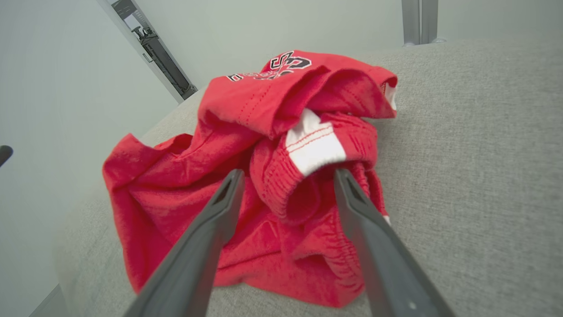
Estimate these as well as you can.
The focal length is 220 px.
the point at (259,127) depth: 0.11 metres.
the point at (330,37)-the point at (280,261) closer to camera: The point at (280,261).
sensor-to-point at (516,183) distance: 0.12 metres.
distance camera to the point at (162,187): 0.16 metres.
